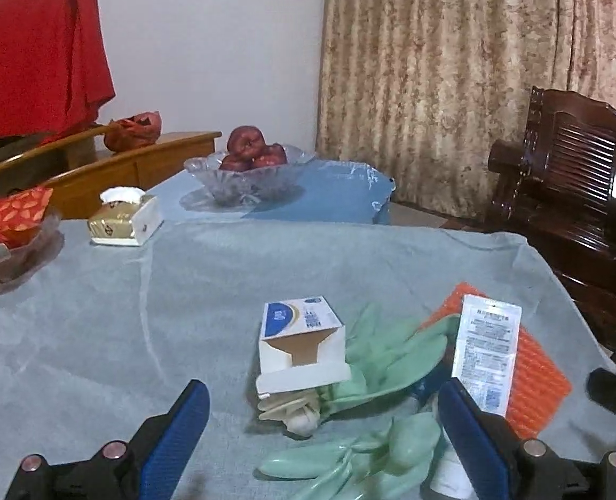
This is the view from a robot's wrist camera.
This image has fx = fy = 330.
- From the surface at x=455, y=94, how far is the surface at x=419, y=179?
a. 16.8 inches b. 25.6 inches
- b
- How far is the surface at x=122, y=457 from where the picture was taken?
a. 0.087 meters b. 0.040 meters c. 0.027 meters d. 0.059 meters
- d
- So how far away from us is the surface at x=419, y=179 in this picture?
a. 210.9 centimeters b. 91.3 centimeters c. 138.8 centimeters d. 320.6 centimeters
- a
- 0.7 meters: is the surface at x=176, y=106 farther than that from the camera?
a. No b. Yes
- b
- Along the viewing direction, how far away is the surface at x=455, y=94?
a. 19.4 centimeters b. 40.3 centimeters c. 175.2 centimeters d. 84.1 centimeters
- c
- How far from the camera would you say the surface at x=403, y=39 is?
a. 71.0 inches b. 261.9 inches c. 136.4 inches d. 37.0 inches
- a
